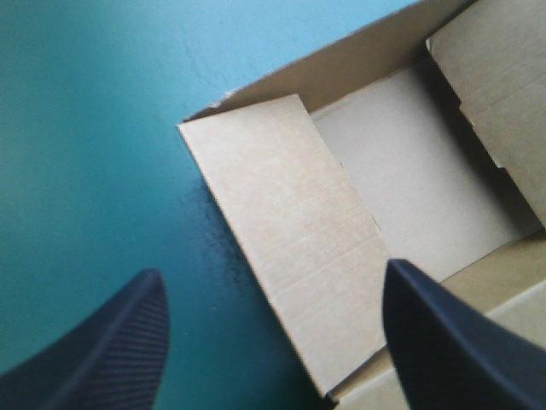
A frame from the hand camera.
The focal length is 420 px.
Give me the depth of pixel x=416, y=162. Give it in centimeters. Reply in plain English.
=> In this image, the depth of pixel x=416, y=162 is roughly 38.0 centimeters.
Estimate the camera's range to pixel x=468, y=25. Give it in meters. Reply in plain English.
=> In camera coordinates, pixel x=468, y=25 has a depth of 0.318 meters.
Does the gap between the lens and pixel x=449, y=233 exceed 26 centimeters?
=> Yes
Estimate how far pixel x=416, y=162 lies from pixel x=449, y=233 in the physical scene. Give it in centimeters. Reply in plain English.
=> The distance separating pixel x=449, y=233 and pixel x=416, y=162 is roughly 6.7 centimeters.
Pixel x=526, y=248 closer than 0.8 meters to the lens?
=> Yes
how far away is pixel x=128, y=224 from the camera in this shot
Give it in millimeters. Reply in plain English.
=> From where the picture was taken, pixel x=128, y=224 is about 362 millimeters away.
